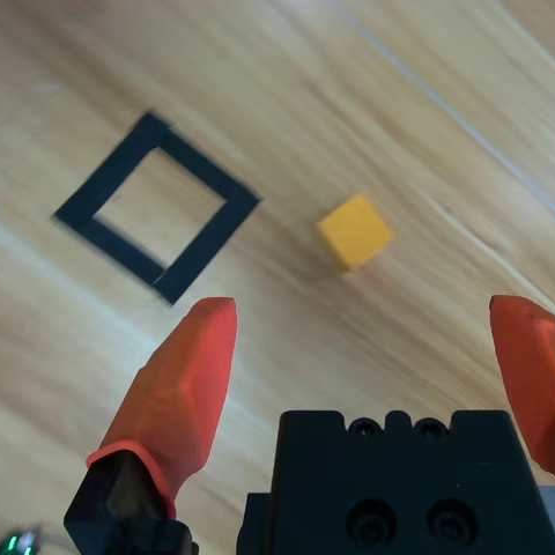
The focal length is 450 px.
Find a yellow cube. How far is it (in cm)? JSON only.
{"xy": [354, 230], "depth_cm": 31.5}
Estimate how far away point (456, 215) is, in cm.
36.9
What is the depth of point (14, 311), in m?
0.31
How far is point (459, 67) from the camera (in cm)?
37.2
